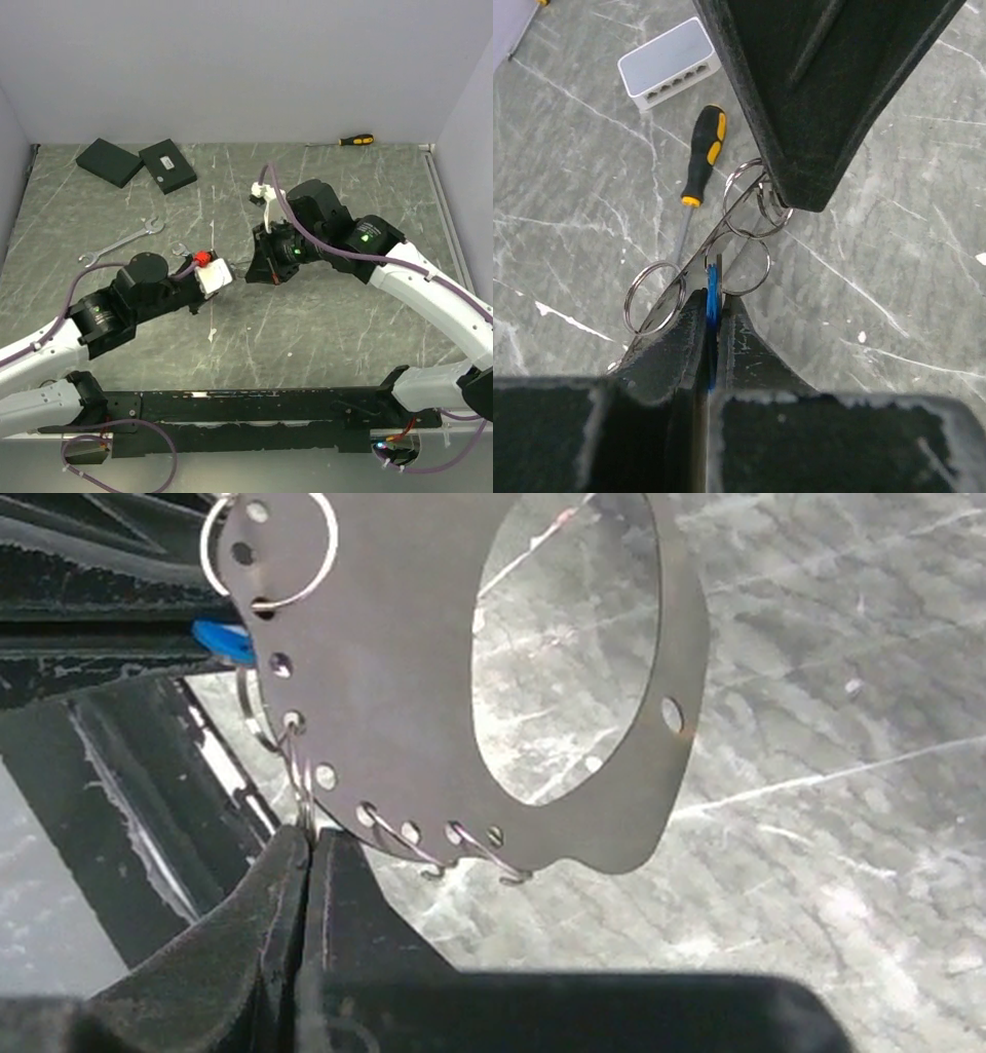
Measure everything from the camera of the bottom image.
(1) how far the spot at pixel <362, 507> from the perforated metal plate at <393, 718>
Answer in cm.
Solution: 4.0 centimeters
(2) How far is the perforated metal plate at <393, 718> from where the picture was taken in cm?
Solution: 16.2 centimeters
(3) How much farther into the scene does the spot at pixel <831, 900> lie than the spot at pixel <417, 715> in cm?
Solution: 18.1 centimeters
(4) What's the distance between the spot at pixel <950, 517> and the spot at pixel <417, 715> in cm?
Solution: 24.1 centimeters
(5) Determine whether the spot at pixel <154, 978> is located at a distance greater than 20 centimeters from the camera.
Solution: no
